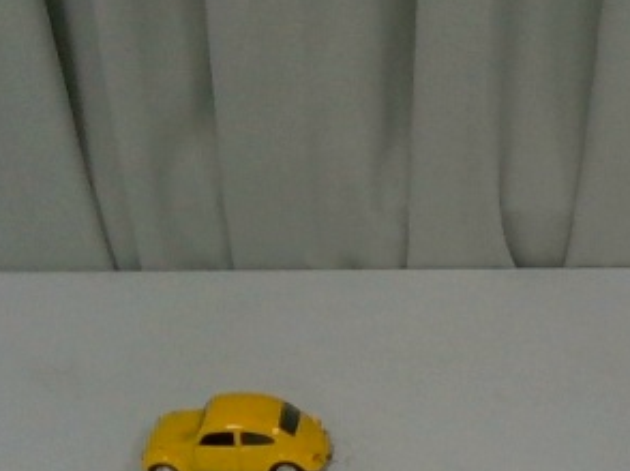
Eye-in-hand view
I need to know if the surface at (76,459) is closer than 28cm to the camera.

no

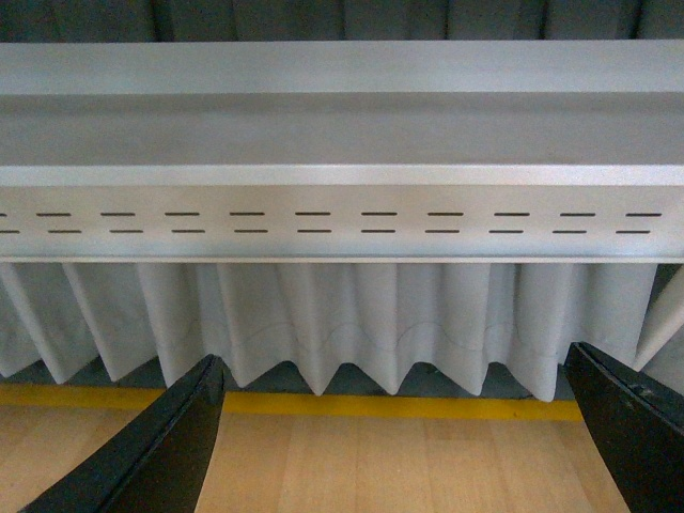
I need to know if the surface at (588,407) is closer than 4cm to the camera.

no

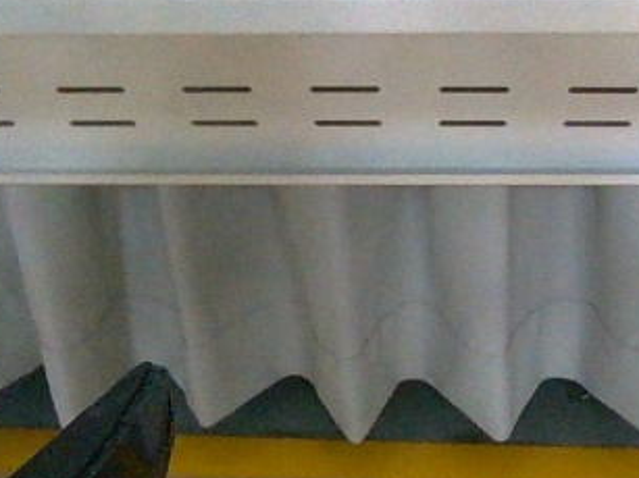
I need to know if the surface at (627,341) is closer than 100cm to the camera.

yes

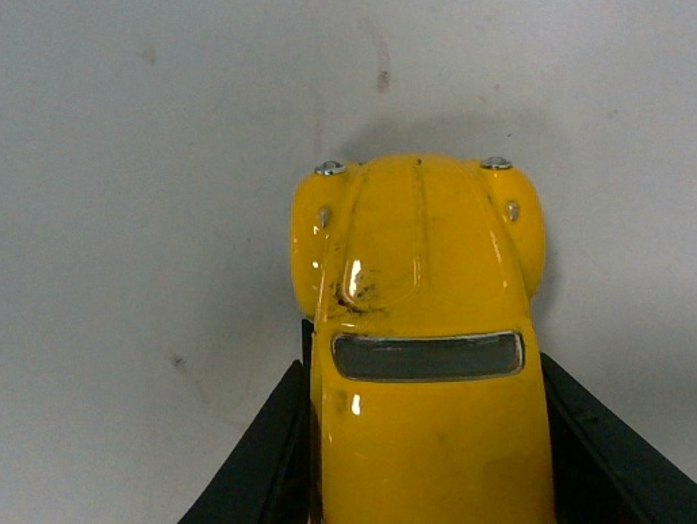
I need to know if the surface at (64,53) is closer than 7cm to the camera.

no

